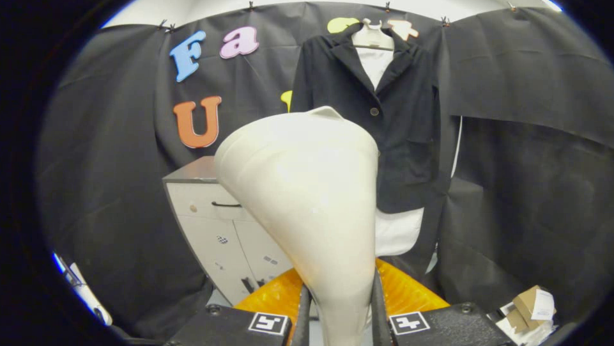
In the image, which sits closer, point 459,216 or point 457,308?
point 457,308

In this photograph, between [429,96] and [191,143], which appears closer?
[429,96]

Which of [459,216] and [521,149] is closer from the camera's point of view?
[521,149]

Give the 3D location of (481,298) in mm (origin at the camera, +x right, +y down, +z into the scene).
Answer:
(922, 797, 634)

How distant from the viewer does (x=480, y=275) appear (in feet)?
2.29

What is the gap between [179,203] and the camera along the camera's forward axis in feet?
2.17

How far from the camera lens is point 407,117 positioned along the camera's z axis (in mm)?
474

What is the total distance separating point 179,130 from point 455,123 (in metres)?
1.42

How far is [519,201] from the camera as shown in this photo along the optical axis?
547 millimetres

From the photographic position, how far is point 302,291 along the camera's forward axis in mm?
96

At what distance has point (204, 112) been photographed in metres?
0.88

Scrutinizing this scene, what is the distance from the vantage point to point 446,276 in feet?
3.04

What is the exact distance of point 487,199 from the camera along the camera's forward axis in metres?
0.74

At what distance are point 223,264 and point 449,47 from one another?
1.72 meters

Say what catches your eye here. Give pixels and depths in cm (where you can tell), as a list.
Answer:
- grey-white drawer cabinet (217, 228): 67.9 cm
- white hanger (372, 36)
- white cone-shaped garment steamer (307, 203)
- white shirt (399, 231)
- black jacket (377, 112): 46.5 cm

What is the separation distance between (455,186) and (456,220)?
0.23 meters

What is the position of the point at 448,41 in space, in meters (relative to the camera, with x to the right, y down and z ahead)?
(0.765, -0.930, 0.781)

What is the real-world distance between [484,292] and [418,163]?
1003 millimetres
